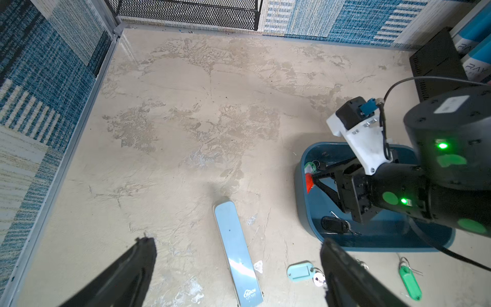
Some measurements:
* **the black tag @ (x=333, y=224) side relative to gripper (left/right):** right
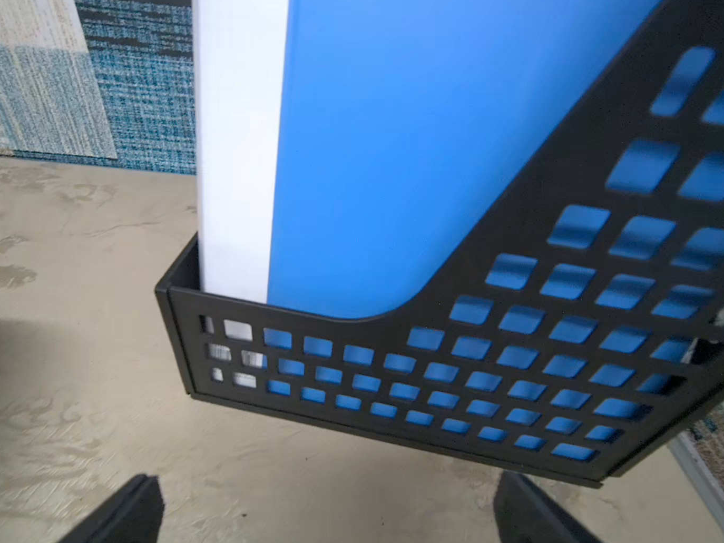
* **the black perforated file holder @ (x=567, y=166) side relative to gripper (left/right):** right
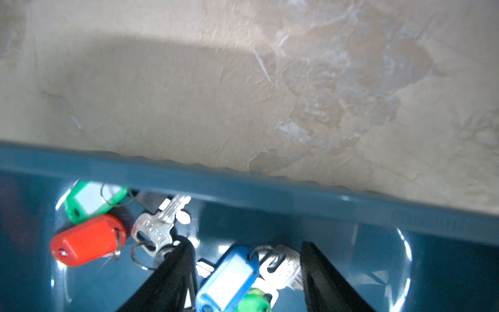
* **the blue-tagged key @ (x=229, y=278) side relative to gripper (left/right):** left
